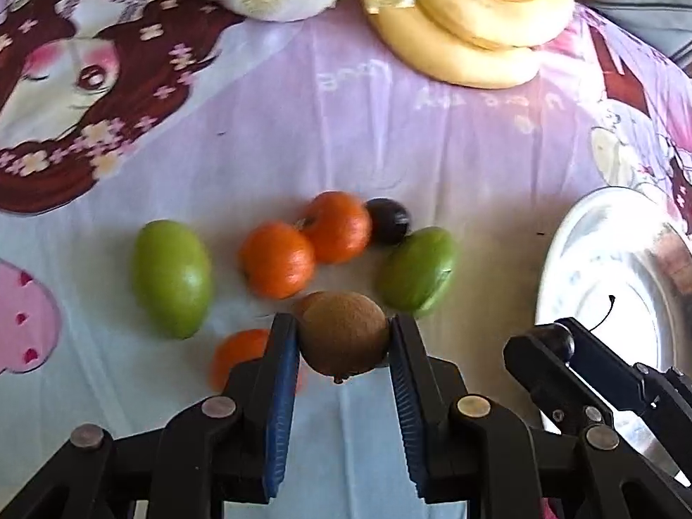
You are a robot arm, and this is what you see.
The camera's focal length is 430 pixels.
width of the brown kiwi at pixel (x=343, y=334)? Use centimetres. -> 2.4 centimetres
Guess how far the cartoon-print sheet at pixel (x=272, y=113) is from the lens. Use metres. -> 0.246 metres
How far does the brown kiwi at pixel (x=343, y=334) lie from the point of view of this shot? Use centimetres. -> 10.9 centimetres
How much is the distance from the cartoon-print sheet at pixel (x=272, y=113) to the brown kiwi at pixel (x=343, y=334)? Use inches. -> 6.7 inches
